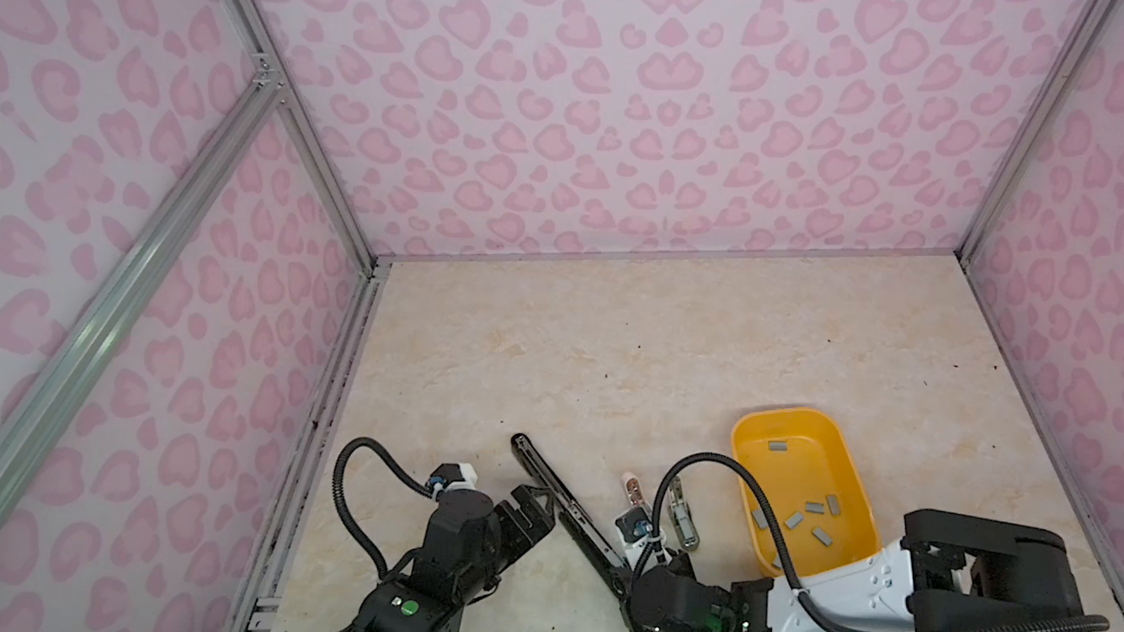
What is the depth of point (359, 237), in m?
1.205
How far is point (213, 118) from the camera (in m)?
0.847
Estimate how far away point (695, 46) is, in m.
0.956
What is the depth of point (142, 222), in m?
0.726
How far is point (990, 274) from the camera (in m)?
1.222
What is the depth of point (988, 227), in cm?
120.2
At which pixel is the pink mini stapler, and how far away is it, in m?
(630, 481), 0.869 m
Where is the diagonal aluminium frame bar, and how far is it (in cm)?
(146, 255), 69.2 cm
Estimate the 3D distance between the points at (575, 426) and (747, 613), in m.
0.444
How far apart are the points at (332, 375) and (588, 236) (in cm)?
52.8
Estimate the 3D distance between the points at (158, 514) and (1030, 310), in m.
1.329
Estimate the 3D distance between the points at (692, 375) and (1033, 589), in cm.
63.7
